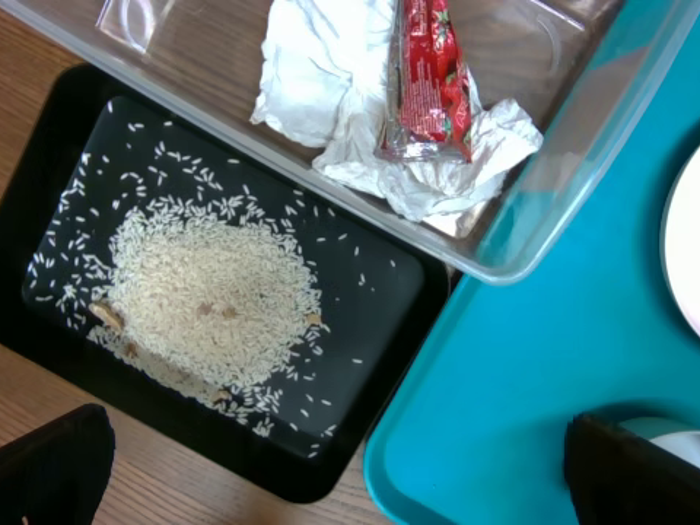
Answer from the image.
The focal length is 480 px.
three-part gripper move to the black tray at pixel (299,479) - Left: 0.029 m; down: 0.207 m; forward: 0.158 m
the red wrapper at pixel (429,118) from gripper fingertips - 0.203 m
